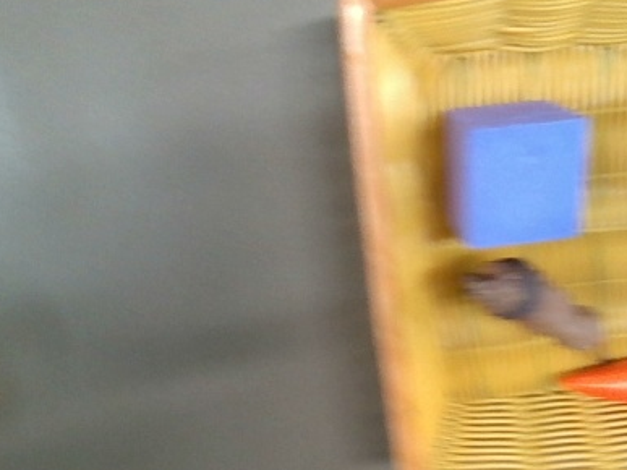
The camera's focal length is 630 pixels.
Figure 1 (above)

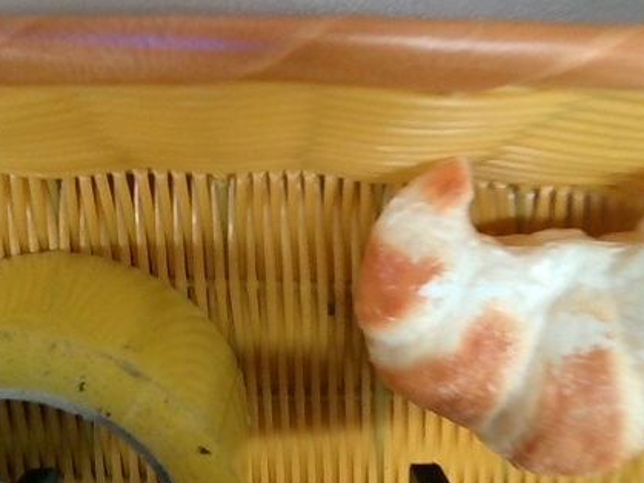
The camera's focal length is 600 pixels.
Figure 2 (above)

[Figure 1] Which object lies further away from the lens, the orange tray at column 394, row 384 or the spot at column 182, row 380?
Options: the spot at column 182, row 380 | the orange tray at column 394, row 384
the spot at column 182, row 380
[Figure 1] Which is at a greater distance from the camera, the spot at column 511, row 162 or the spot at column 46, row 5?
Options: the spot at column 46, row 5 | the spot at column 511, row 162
the spot at column 46, row 5
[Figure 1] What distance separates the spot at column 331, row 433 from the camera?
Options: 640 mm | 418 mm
418 mm
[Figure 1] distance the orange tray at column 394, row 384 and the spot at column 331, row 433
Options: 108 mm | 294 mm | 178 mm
108 mm
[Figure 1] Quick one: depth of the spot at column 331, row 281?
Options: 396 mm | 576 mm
396 mm
